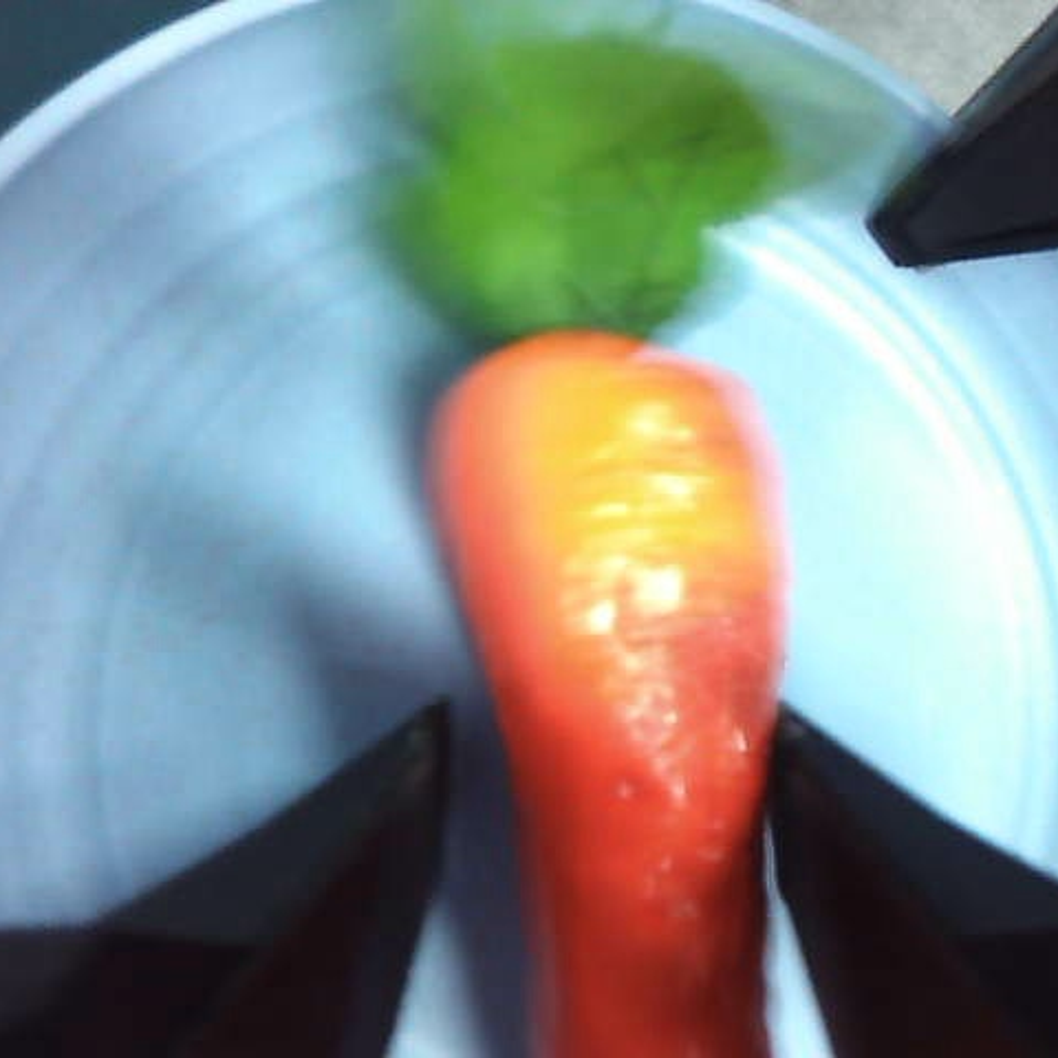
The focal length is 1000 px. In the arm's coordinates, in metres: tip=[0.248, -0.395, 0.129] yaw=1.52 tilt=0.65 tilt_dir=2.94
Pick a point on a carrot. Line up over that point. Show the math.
Carrot: at (624, 664)
Going straight down, the gripper lands at: (606, 732)
Error right in the picture: about 0.000 m
Error up in the picture: about 0.006 m
Picture right, in the arm's axes = (cos(yaw), sin(yaw)) = (cos(1.52), sin(1.52)) = (0.051, 0.999)
Picture up, in the arm's axes = (-sin(yaw), cos(yaw)) = (-0.999, 0.051)
Move = error right * picture right + error up * picture up = 0.000 * (0.051, 0.999) + 0.006 * (-0.999, 0.051) = (-0.006, 0.000) m
Goal = tip + move = (0.248, -0.395) + (-0.006, 0.000) = (0.242, -0.395) m
Length of the move = sqrt((-0.006)^2 + 0.000^2) = 0.006 m
Lined up to begin with (within 0.02 m)? 0.006 < 0.02, so yes
